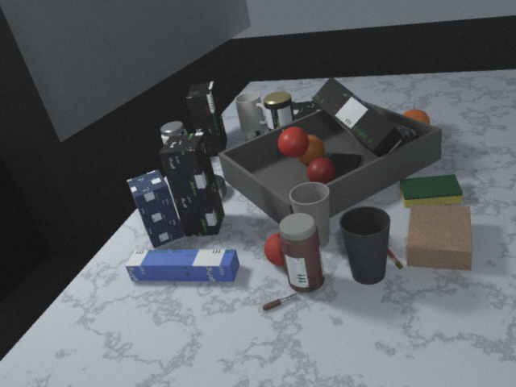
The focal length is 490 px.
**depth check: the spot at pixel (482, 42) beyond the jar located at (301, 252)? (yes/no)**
yes

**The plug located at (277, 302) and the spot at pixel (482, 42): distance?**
about 4.257m

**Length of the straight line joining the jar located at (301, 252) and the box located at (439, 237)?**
about 0.240m

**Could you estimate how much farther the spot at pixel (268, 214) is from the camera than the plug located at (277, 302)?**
about 0.228m

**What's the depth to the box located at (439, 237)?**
about 0.820m

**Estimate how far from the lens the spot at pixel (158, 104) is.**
about 4.426m

